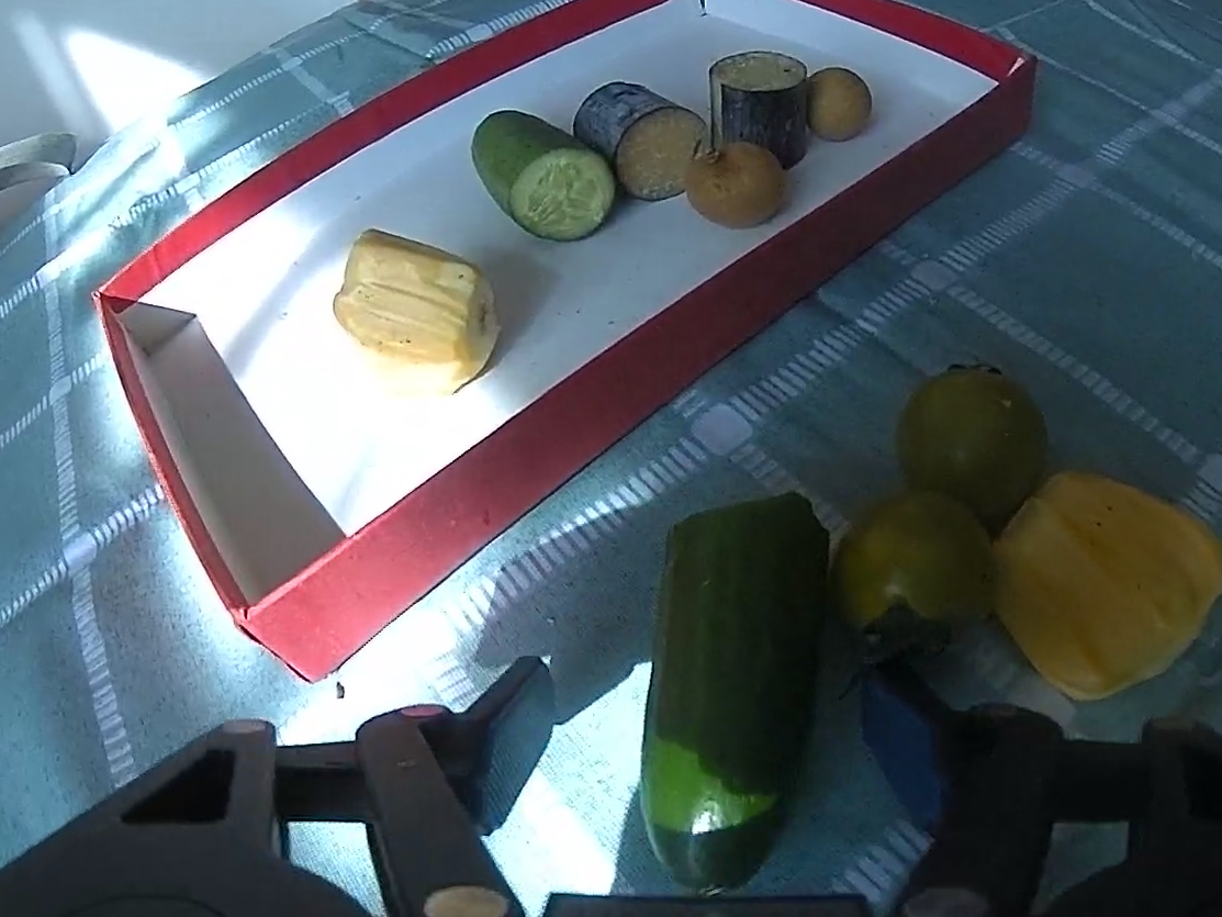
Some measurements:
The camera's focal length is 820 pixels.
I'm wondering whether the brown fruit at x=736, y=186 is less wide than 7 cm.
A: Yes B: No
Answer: A
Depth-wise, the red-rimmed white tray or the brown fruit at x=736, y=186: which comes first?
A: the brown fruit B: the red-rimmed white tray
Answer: B
